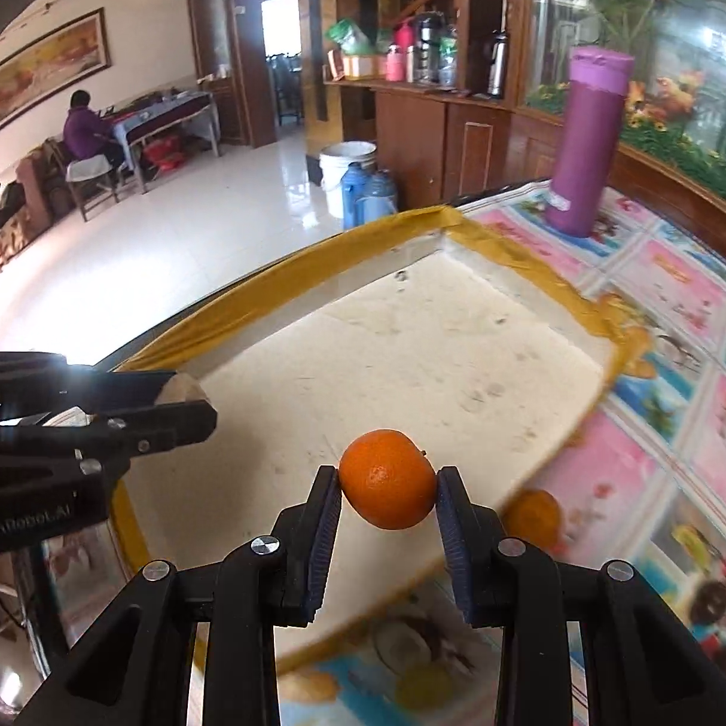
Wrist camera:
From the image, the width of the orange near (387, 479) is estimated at 2.8 cm.
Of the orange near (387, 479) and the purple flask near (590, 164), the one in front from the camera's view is the orange.
